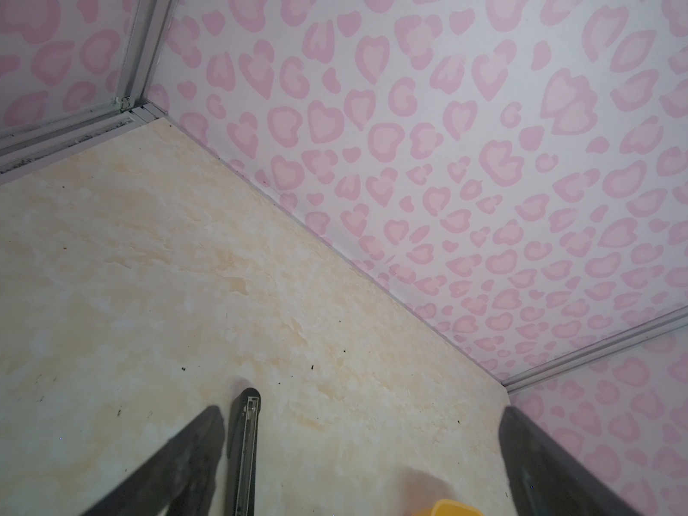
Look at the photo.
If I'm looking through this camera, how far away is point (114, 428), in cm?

29.0 cm.

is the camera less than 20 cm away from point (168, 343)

No.

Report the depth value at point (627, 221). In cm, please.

57.7 cm.

